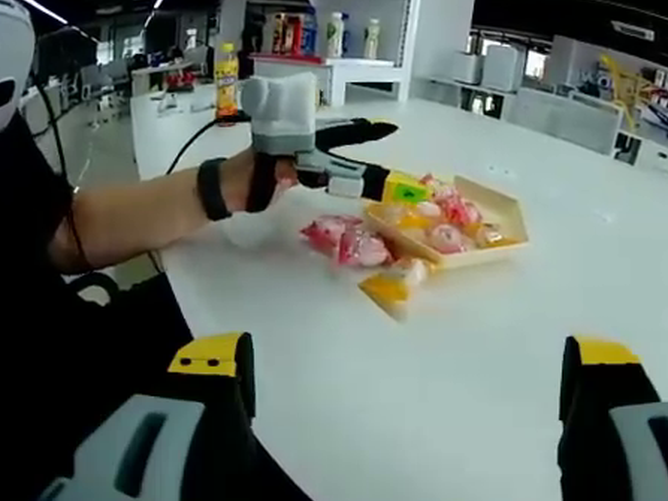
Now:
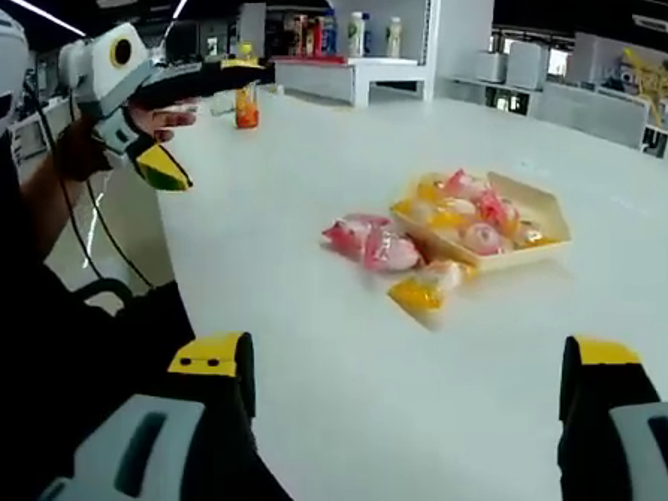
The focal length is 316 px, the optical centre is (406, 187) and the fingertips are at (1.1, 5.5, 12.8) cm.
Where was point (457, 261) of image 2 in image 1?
[421, 259]
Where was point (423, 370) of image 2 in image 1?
[391, 355]
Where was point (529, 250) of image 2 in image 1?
[489, 250]
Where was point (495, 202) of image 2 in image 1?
[459, 205]
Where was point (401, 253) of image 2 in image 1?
[371, 251]
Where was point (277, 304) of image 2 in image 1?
[260, 296]
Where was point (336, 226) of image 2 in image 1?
[313, 225]
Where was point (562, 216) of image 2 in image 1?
[522, 219]
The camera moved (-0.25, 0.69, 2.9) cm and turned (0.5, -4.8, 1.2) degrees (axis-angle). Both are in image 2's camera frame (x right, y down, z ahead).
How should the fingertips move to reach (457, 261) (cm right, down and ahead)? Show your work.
Match in image 1: (421, 259)
Lens distortion: small
Without the rotation = (421, 259) rotated by (-0.5, 4.8, -1.2) degrees = (449, 262)
Disparity in x = 449 − 457 = -8 px, too small to triangulate
Depth ≈ 27.9 cm
Right of the camera ≈ 4.6 cm
Down from the camera ≈ 6.8 cm
From the fingertips = (right, down, depth) − fingertips = (4.6, 6.8, 27.9) − (1.1, 5.5, 12.8) = (3.5, 1.3, 15.1) cm
Between the fingers? no
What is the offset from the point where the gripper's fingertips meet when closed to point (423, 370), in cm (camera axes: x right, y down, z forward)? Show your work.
Match in image 1: (391, 355)
Lens distortion: too large to triangulate
Depth ≈ 19.0 cm
Right of the camera ≈ 1.1 cm
Down from the camera ≈ 12.5 cm
From the fingertips = (right, down, depth) − fingertips = (1.1, 12.5, 19.0) − (1.1, 5.5, 12.8) = (0.0, 7.0, 6.2) cm
Between the fingers? no
